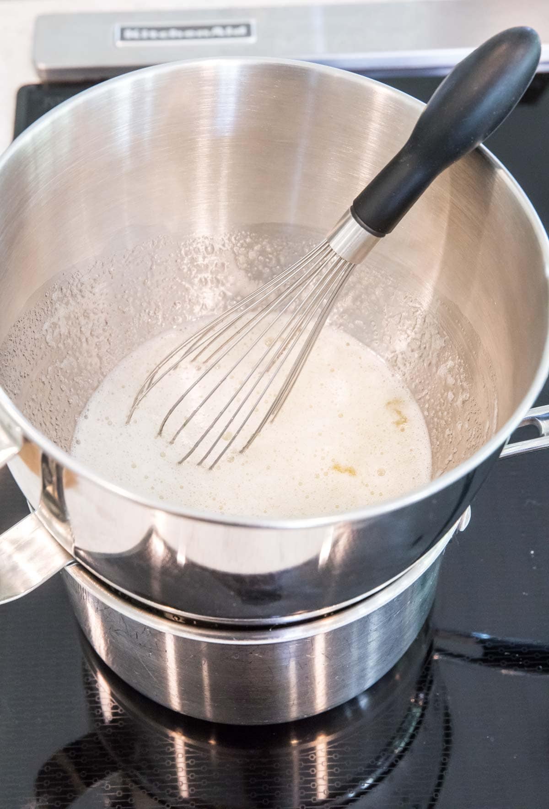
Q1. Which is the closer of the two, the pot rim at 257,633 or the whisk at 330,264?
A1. The pot rim is nearer.

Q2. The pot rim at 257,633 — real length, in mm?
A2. Best guess, 149 mm.

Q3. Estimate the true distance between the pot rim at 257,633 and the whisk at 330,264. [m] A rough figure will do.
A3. ~0.18 m

